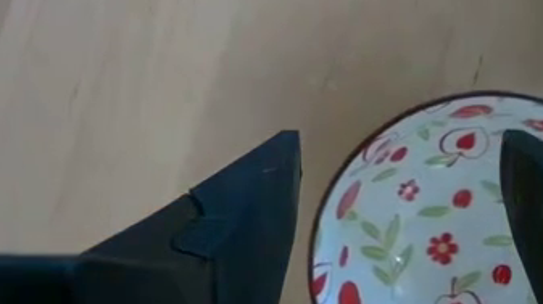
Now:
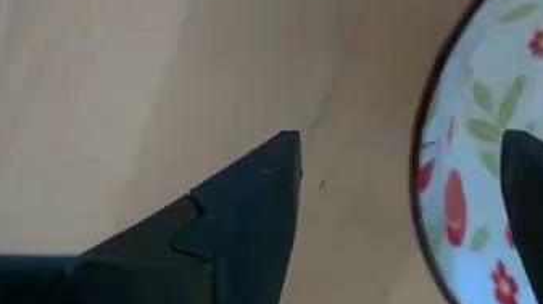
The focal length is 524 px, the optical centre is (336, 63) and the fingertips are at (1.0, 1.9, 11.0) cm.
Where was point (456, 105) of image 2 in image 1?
[348, 237]
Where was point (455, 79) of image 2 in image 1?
[338, 221]
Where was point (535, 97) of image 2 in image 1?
[410, 227]
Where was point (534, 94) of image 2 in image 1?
[408, 225]
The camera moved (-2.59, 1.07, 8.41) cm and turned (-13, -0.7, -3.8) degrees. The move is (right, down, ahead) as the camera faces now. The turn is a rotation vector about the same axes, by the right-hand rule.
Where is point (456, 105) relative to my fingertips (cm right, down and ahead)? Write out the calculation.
Match in image 1: (348, 237)
Lens distortion: small
With the camera's turn undone = (348, 237) rotated by (13, 0.7, 3.8) degrees = (347, 113)
Shift in x = 347 - 456 = -109 px
Pixels from centre = 347 - 336 = 11 px
Depth = (focal length * move right - pixels from centre * move ahead) / shift = (524 * (-2.59) - 11 * 8.41) / (-109) = (-1357.16 - 92.51) / (-109) = -1449.67 / (-109) = 13.3 cm
Right of the camera = (x - centre x) * depth / focal length = (456 - 336) * 13.3 / 524 = 3.0 cm
Down from the camera = (y - centre y) * depth / focal length = (105 - 63) * 13.3 / 524 = 1.1 cm
Offset = (right, down, depth) - fingertips = (3.0, 1.1, 13.3) - (1.0, 1.9, 11.0) = (2.0, -0.8, 2.3) cm
Between the fingers? no
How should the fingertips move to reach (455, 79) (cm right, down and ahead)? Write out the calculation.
Match in image 1: (338, 221)
Lens distortion: small
With the camera's turn undone = (338, 221) rotated by (13, 0.7, 3.8) degrees = (338, 98)
Shift in x = 338 - 455 = -117 px
Pixels from centre = 338 - 336 = 2 px
Depth = (focal length * move right - pixels from centre * move ahead) / shift = (524 * (-2.59) - 2 * 8.41) / (-117) = (-1357.16 - 16.82) / (-117) = -1373.98 / (-117) = 11.7 cm
Right of the camera = (x - centre x) * depth / focal length = (455 - 336) * 11.7 / 524 = 2.7 cm
Down from the camera = (y - centre y) * depth / focal length = (79 - 63) * 11.7 / 524 = 0.4 cm
Offset = (right, down, depth) - fingertips = (2.7, 0.4, 11.7) - (1.0, 1.9, 11.0) = (1.7, -1.5, 0.7) cm
Between the fingers? maybe
